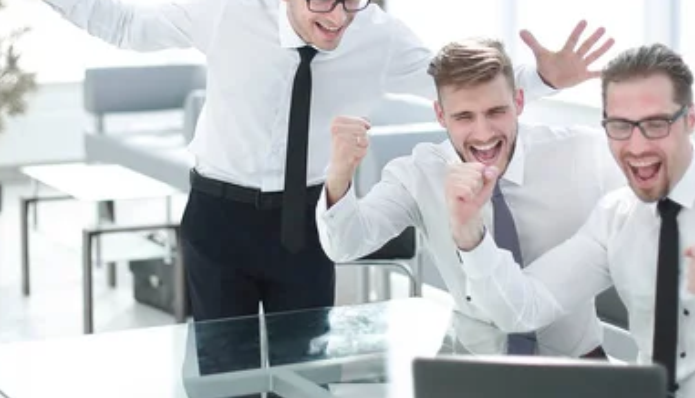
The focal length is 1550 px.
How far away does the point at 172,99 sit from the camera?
27.6 feet

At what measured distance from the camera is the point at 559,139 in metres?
3.20

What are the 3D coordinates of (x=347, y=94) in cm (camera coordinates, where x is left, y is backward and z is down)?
(0, -364, -25)

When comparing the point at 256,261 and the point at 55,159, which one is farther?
the point at 55,159

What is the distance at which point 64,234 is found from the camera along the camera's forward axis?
6.97 metres

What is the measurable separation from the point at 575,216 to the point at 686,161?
1.36 feet

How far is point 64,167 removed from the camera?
700 cm

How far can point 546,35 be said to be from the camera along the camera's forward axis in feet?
28.6

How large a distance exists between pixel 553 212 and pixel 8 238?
200 inches

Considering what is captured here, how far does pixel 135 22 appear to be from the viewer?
3672mm

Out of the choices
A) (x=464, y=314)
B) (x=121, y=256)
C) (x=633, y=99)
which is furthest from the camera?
(x=121, y=256)

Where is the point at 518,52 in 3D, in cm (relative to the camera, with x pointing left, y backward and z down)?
(-99, -894, -85)

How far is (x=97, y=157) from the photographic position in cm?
822

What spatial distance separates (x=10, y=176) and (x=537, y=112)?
330 centimetres

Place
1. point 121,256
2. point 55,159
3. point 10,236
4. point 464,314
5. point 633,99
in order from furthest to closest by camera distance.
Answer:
point 55,159 → point 10,236 → point 121,256 → point 464,314 → point 633,99

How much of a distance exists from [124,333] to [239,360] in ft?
1.41

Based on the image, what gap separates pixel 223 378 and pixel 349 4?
0.90 m

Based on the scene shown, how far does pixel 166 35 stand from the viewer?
369 centimetres

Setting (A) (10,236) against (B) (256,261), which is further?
(A) (10,236)

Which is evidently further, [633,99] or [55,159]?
[55,159]

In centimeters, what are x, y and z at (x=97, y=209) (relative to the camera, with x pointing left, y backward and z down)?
(102, -629, 4)

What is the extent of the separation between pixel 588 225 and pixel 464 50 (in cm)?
41

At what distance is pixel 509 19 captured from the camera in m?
9.00
